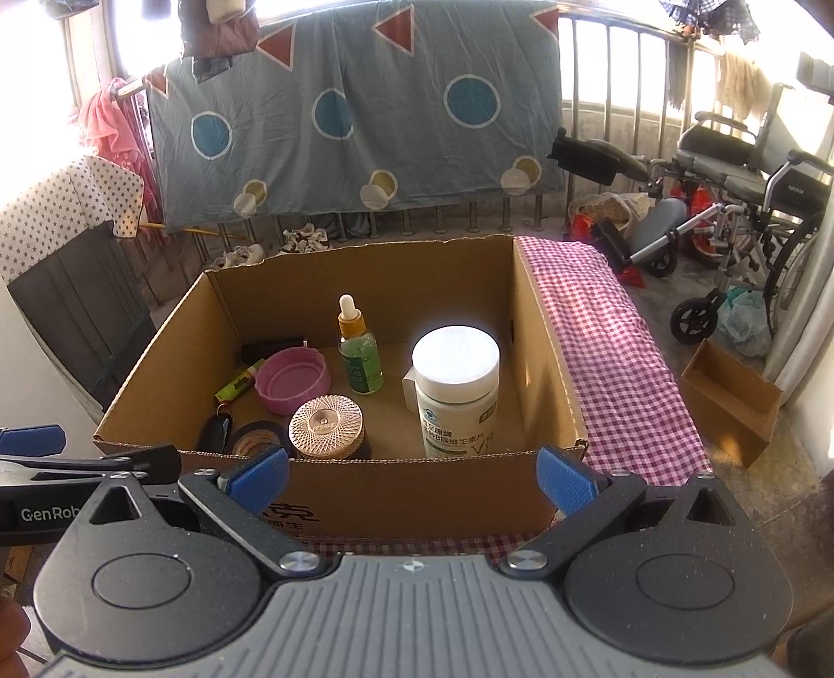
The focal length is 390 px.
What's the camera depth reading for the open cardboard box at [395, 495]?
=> Its depth is about 7.6 in.
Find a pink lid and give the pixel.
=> [292, 380]
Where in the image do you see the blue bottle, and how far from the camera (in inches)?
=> I can't spot any blue bottle.
